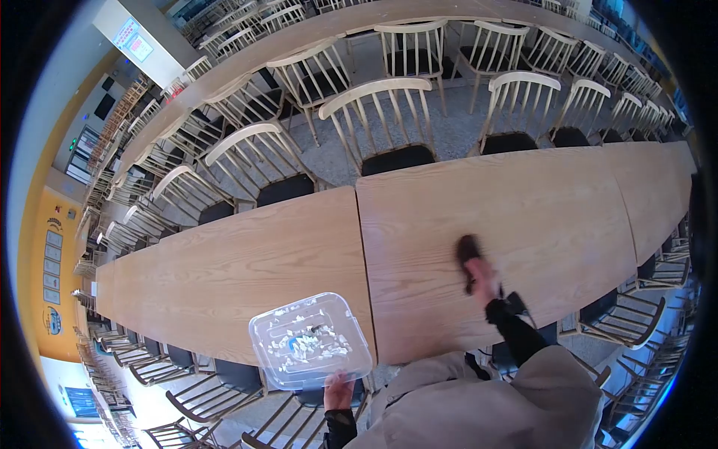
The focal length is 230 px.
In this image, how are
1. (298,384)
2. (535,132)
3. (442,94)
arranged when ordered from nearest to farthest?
(298,384) < (535,132) < (442,94)

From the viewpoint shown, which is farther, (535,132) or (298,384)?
(535,132)

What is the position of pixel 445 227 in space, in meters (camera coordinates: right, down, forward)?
(0.264, 0.003, 0.661)

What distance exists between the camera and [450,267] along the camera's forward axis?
62.7 cm

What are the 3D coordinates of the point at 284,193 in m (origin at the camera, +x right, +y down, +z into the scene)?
(-0.414, -0.182, 1.234)

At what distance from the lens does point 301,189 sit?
121.6cm

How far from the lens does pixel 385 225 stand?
2.335 feet

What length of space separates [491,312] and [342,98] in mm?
882

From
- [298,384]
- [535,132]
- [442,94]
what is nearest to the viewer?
[298,384]

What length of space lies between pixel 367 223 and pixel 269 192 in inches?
30.92

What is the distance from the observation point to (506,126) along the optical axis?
99.7 cm

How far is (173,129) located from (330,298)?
74.40 inches

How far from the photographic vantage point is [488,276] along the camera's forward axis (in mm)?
571

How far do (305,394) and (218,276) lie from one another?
750mm

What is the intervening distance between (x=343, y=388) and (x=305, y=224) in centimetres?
53.9

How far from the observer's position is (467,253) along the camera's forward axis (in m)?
0.614

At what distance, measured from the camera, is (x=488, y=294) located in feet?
1.795

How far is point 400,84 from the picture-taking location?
76.3 cm

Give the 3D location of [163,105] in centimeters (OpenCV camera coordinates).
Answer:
(-285.4, -176.6, 209.2)

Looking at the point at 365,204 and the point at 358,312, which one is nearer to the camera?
the point at 358,312

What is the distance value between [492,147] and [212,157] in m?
1.761

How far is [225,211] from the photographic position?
4.429 ft
